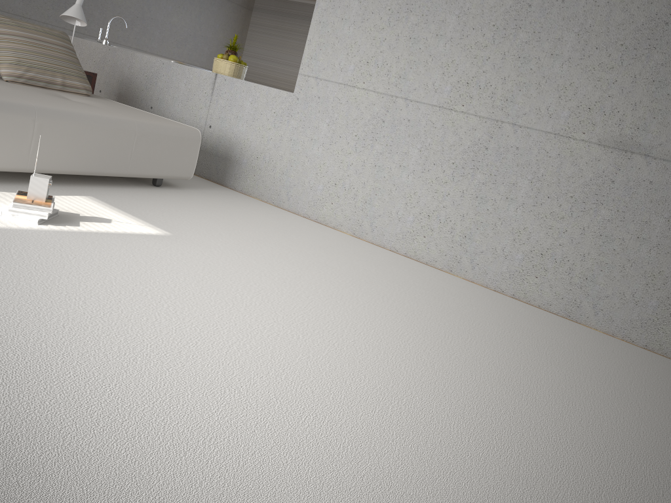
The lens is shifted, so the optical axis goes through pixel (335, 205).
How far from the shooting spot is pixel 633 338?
12.3ft

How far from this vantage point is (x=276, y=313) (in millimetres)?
2656

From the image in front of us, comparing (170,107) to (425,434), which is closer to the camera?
(425,434)

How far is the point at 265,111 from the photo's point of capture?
5276 millimetres

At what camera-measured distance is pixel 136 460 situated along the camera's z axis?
144 cm

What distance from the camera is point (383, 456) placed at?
5.70 feet

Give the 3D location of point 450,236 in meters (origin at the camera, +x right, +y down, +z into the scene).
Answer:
(0.87, 0.24, 4.38)

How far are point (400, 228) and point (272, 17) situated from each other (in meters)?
6.92

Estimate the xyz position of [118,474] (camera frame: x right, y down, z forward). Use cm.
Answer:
(-52, 64, 138)

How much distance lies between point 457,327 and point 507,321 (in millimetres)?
520

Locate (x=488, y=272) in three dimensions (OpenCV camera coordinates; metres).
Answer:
(1.12, 0.49, 4.23)

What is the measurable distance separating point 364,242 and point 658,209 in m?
2.10

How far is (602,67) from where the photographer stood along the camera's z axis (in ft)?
12.6

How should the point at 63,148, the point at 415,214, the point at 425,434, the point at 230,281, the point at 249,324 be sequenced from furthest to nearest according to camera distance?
the point at 415,214
the point at 63,148
the point at 230,281
the point at 249,324
the point at 425,434

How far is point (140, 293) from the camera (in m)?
2.48

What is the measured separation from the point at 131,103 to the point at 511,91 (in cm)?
401

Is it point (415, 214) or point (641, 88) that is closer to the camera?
point (641, 88)

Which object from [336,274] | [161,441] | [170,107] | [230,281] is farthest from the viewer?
[170,107]

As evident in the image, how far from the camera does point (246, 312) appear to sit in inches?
101

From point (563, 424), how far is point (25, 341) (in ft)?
6.54

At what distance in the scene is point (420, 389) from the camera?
2261 millimetres

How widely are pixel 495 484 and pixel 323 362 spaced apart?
781mm

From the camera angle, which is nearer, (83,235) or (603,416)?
(603,416)
